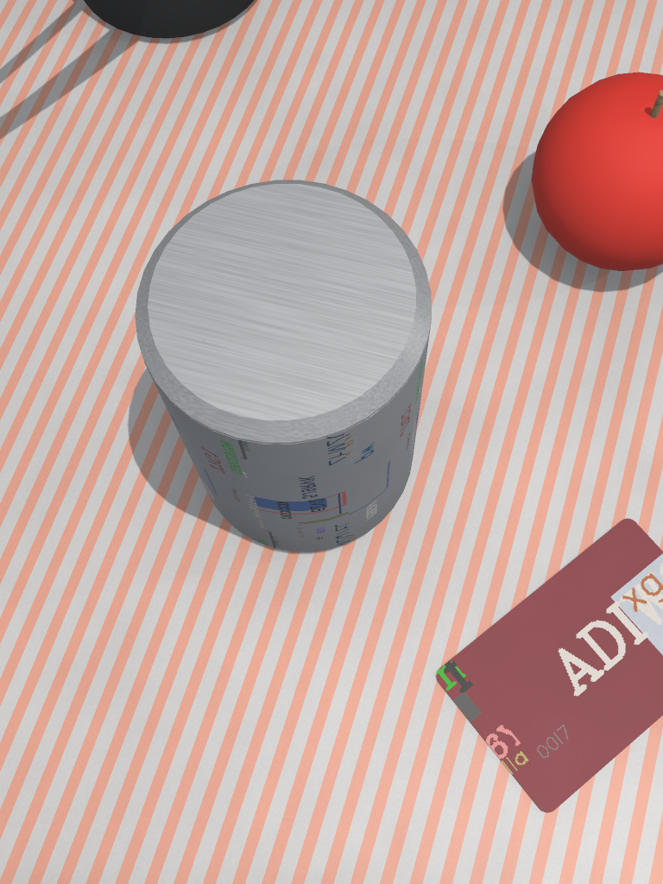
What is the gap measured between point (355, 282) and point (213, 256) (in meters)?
0.04

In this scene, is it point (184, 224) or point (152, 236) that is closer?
point (184, 224)

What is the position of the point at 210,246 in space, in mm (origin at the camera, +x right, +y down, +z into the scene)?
(-30, -49, 247)

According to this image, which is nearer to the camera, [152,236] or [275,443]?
[275,443]

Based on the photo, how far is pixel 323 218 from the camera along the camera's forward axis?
0.25 meters

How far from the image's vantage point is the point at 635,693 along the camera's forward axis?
1.017 feet

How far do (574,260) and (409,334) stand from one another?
15.6cm

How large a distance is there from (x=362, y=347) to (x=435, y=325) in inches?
5.12

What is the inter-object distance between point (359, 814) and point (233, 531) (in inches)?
3.91

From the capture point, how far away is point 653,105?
31.6 centimetres

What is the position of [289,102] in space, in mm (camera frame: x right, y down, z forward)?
(-17, -138, 398)

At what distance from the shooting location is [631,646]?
12.42 inches

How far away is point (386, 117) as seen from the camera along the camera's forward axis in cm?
39.4

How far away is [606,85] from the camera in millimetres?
326

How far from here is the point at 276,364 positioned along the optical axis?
23.4 centimetres

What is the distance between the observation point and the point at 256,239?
0.25 meters

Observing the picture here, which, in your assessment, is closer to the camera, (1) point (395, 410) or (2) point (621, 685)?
(1) point (395, 410)
